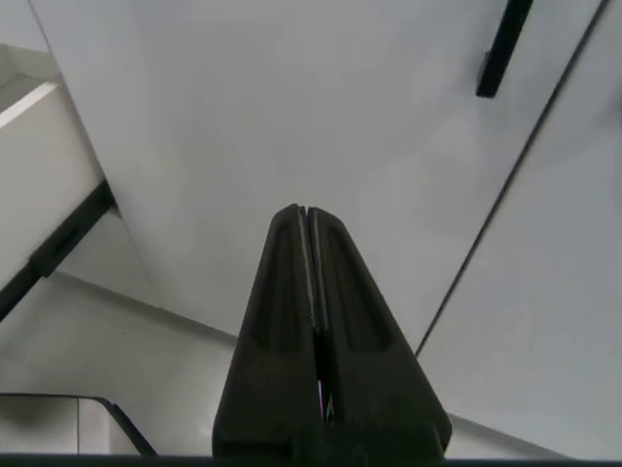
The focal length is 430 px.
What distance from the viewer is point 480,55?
0.803ft

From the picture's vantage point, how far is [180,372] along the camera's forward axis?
68.2cm

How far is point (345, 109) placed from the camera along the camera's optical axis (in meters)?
0.30

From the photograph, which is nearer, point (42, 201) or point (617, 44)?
point (617, 44)

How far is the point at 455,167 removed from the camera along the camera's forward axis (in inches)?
11.96

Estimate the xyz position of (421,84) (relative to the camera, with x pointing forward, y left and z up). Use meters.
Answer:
(0.267, -0.068, 0.092)

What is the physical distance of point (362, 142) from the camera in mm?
311

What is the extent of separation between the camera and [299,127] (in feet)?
1.04

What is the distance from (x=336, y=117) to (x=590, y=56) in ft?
0.48

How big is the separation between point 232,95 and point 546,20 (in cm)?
19.9

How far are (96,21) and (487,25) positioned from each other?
26.6 centimetres

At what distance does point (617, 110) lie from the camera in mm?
242

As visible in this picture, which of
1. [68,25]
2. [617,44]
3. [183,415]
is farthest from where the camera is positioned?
[183,415]

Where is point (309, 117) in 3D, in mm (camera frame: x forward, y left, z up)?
(309, 2, 85)

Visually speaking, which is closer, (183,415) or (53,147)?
(53,147)

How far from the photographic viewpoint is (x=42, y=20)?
31.1 centimetres

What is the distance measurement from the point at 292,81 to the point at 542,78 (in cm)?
14.9

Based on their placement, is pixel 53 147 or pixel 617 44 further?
pixel 53 147

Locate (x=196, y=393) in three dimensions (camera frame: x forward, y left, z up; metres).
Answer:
(0.668, 0.186, -0.259)

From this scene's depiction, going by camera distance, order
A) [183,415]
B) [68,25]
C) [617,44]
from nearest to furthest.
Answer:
[617,44]
[68,25]
[183,415]

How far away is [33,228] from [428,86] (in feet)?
1.28

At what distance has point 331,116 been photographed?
30.3 cm

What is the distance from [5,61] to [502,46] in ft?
2.28
